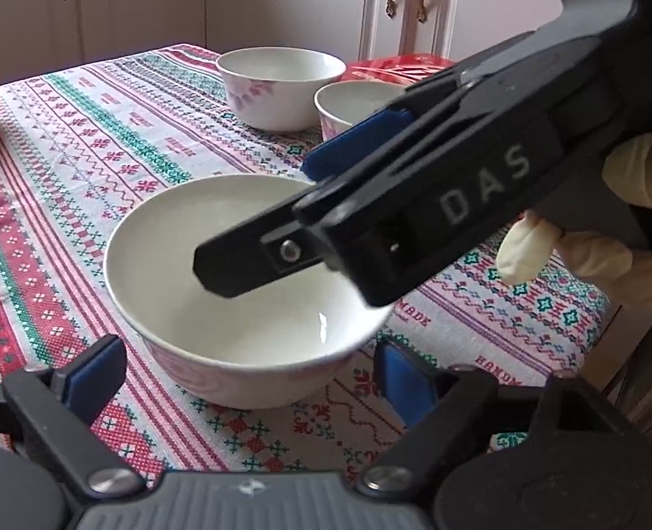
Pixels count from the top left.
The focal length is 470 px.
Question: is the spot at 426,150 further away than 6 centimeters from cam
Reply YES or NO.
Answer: YES

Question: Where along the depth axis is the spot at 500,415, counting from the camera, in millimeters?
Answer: 94 millimeters or so.

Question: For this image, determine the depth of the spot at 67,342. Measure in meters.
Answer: Maybe 0.190 meters.

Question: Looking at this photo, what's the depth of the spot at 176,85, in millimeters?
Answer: It's about 453 millimeters away.

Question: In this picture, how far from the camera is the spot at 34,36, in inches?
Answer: Depth: 32.3 inches.

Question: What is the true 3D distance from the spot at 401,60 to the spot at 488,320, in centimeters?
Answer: About 52.0 centimeters.

